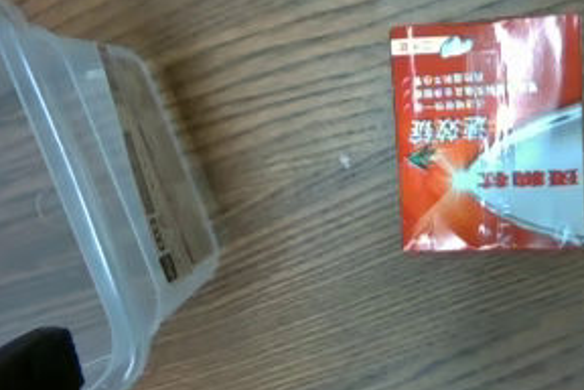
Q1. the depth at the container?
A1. 0.220 m.

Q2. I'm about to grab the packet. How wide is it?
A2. 0.069 m.

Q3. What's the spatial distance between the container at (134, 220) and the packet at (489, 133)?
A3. 0.129 m.

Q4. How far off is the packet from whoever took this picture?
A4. 0.245 m.

